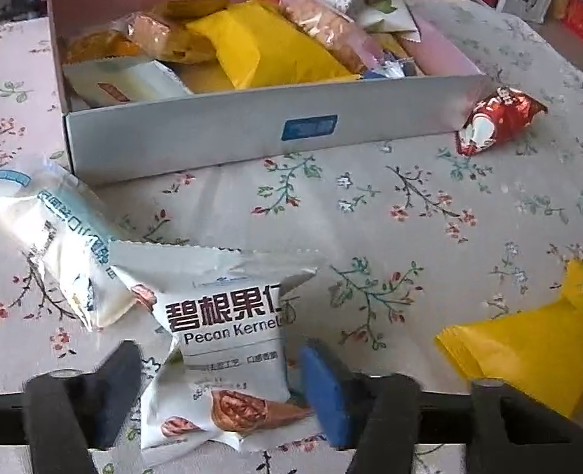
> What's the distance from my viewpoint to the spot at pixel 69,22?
~324 mm.
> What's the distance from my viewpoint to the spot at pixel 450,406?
~94 mm.
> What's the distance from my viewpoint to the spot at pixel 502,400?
~91 mm.
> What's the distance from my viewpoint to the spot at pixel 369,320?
~217 mm.
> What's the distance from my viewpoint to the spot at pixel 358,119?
~275 mm.
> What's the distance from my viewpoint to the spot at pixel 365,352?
~207 mm.
